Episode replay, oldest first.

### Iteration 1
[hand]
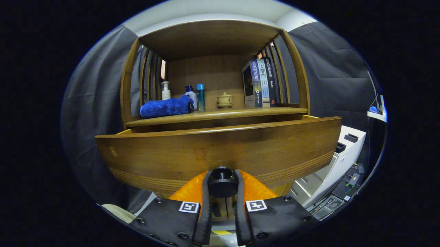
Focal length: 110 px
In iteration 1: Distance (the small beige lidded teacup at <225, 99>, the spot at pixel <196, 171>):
0.44 meters

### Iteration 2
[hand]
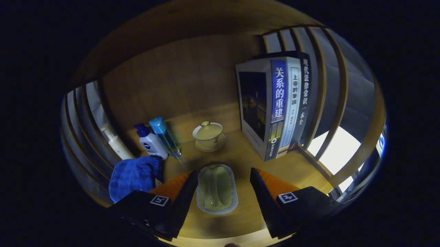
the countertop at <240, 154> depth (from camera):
0.29 meters
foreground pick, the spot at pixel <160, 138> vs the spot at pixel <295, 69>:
the spot at pixel <295, 69>

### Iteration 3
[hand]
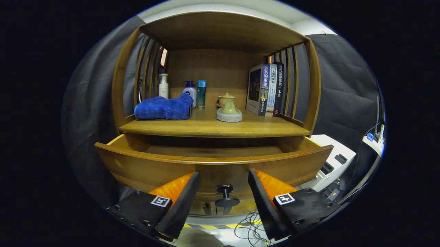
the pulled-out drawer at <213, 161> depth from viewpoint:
0.14 meters
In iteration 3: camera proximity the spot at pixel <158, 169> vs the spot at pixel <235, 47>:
the spot at pixel <158, 169>
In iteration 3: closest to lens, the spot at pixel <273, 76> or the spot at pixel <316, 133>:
the spot at pixel <273, 76>
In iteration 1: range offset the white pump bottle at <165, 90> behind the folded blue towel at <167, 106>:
0.17 meters
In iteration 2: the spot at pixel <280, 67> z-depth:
0.13 meters
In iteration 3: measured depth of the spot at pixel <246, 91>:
0.56 meters
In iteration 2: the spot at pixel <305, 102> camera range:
0.18 meters
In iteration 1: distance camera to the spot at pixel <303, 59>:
0.81 meters
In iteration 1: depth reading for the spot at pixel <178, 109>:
0.32 meters
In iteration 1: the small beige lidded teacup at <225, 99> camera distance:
0.52 meters
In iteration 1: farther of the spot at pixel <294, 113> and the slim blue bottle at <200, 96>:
the slim blue bottle at <200, 96>
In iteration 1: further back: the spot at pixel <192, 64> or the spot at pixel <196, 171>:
the spot at pixel <192, 64>
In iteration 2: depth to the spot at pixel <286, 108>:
0.17 meters
